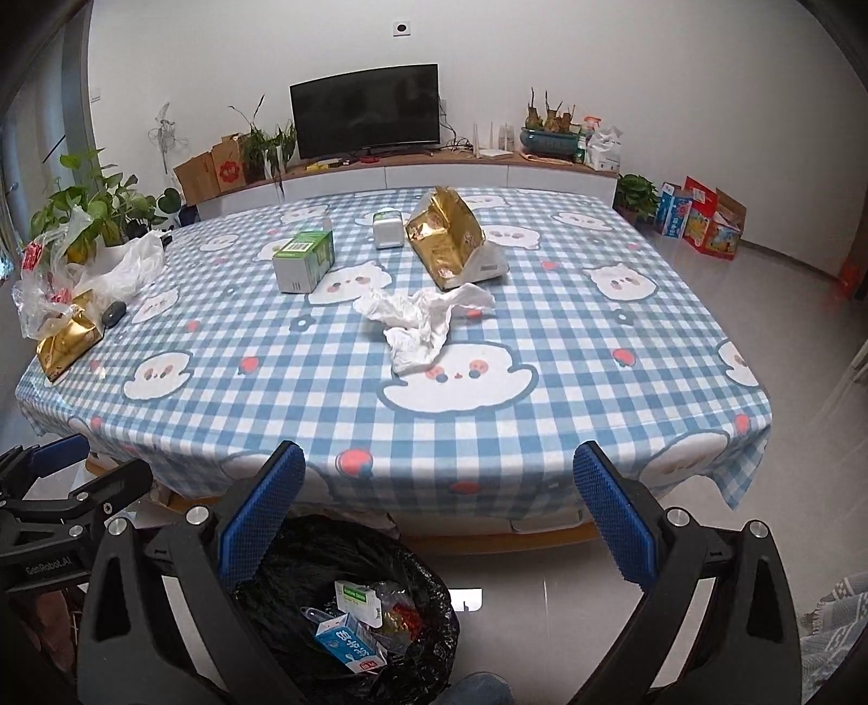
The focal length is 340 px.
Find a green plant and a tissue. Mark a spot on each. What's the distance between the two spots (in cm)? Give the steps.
Green plant: pixel (634, 194), depth ~ 142.7 cm
Tissue: pixel (417, 321), depth ~ 29.2 cm
Difference across the image ~ 132.9 cm
Depth difference = 142.7 - 29.2 = 113.5 cm
Distance = sqrt(difference across the image**2 + depth difference**2) = sqrt(132.9**2 + 113.5**2) = 174.8 cm
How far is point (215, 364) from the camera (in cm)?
28.7
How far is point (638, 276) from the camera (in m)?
0.389
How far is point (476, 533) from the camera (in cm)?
42.2
